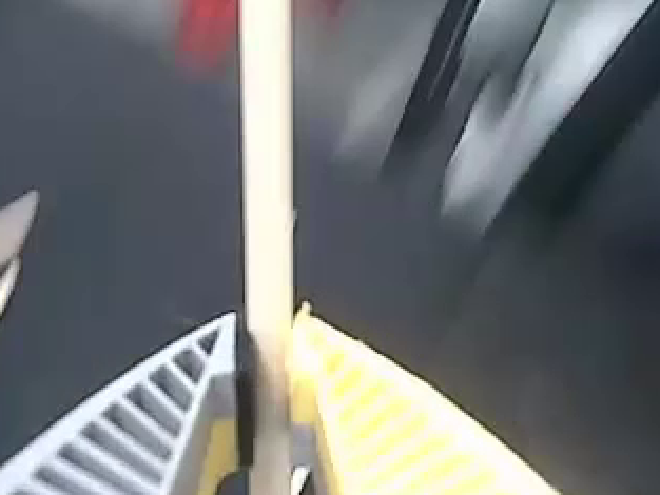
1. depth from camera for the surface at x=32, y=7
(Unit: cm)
I'd say 51.6 centimeters.
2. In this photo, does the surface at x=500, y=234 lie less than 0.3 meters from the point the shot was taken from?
nope
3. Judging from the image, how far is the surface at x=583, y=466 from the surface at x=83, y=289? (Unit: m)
0.231 meters
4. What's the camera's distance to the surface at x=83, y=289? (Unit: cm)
I'd estimate 41.6 centimeters.
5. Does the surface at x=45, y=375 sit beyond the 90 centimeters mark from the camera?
nope
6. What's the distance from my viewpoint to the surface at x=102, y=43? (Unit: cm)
Around 51.4 centimeters.
